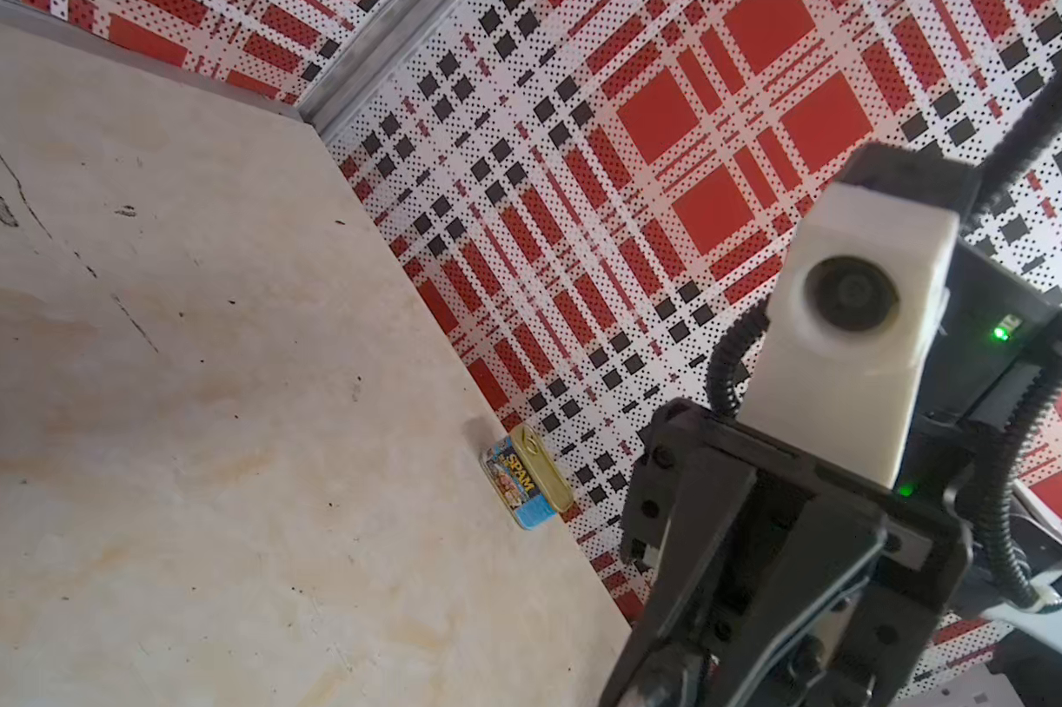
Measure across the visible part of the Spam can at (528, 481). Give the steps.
Physical size ≈ 9.4 cm
Endpoints: (502, 438), (550, 518)
Apparent size = √((550 − 502)² + (518 − 438)²) = 93 px
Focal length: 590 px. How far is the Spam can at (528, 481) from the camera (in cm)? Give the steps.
Depth = focal length × physical size / apparent size = 590 × 9.4 / 93 = 59.6 cm
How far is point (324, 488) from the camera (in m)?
0.436
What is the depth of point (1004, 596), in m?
0.261
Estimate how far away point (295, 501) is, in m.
0.410
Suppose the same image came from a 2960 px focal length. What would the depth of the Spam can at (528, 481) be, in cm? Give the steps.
Depth = focal length × physical size / apparent size = 2960 × 9.4 / 93 = 299.2 cm
